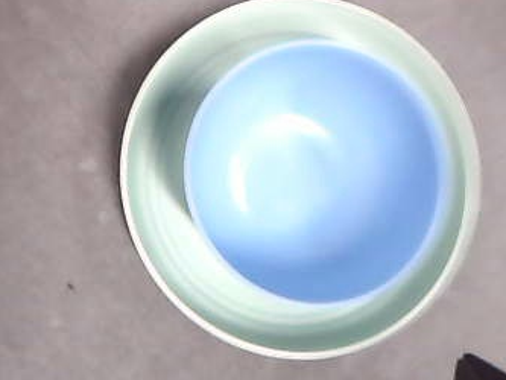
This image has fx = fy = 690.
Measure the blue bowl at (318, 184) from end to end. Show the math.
Actual size ≈ 13.6 cm
Edges: (197, 112), (433, 230)
Size in the image = √((433 − 197)² + (230 − 112)²) = 264 px
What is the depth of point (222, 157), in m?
0.395
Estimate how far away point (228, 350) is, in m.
0.388
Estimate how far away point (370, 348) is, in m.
0.400
